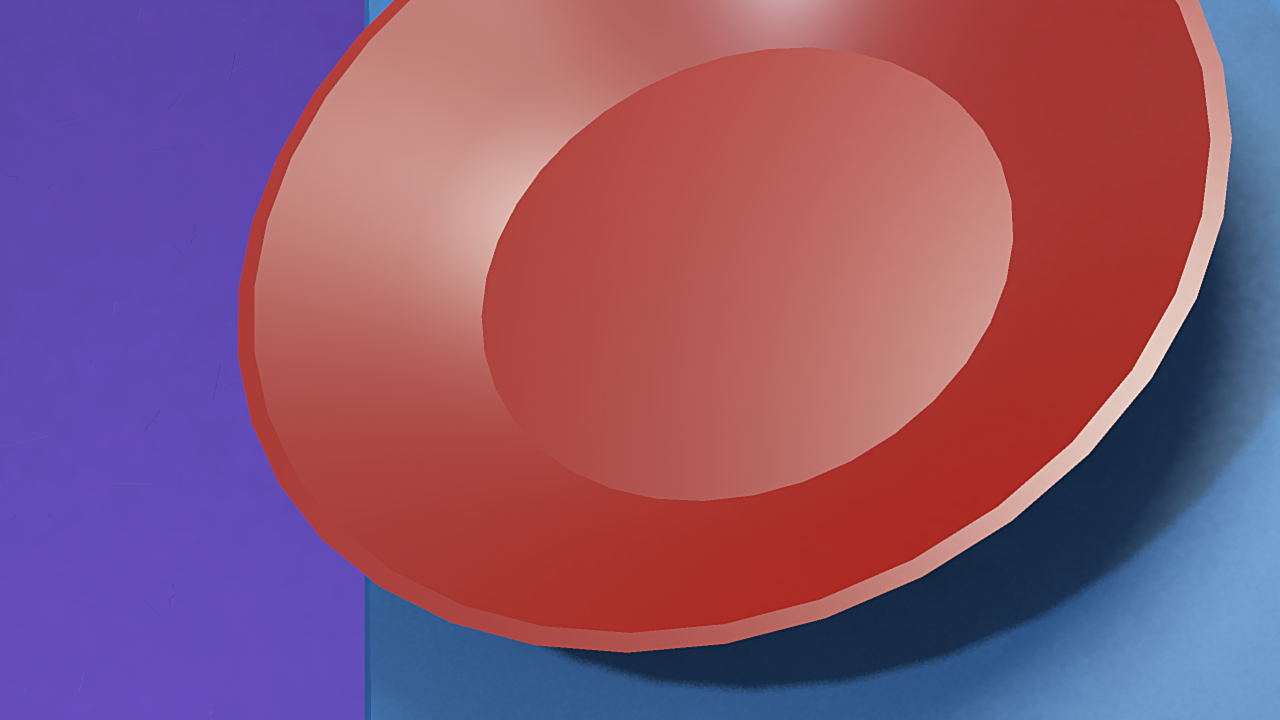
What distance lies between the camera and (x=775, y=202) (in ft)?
1.17

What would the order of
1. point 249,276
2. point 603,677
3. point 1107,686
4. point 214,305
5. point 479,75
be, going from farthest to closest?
point 214,305, point 479,75, point 249,276, point 603,677, point 1107,686

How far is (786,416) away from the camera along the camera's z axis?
1.089ft

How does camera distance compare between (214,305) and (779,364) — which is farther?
(214,305)

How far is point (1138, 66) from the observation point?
328 mm

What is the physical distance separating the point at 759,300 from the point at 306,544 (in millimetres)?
1072

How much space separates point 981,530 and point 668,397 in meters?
0.07

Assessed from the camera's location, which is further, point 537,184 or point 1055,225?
point 537,184

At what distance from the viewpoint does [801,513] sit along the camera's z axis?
0.32m

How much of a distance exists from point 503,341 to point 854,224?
6.2cm

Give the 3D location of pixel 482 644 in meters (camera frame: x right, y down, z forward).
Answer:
(-0.025, 0.045, 0.332)

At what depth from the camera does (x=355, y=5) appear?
65.35 inches

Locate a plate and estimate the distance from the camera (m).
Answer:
(718, 293), 0.349 m

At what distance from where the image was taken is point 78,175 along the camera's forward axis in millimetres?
1654

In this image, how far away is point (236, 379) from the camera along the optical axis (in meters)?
1.48

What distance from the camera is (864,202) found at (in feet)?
1.15

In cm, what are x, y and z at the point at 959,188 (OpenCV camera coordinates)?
(5.2, -2.8, 34.5)

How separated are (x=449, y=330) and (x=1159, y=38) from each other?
126mm
